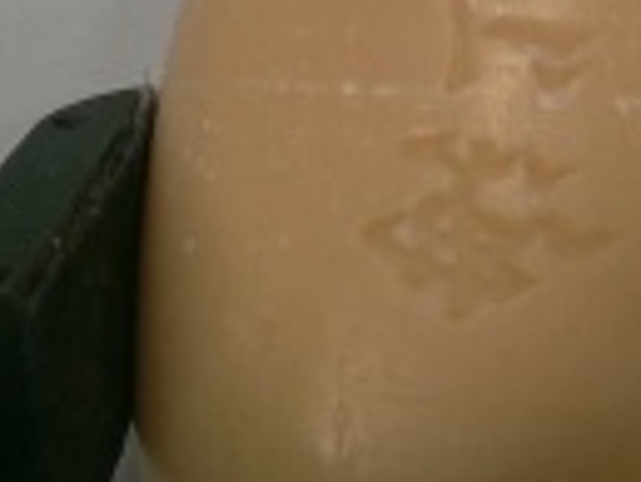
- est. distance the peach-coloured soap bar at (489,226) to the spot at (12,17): 6.7 centimetres
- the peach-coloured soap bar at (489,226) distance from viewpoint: 7.4 centimetres
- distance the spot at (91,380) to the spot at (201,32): 2.8 centimetres
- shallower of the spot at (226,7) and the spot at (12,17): The spot at (226,7)
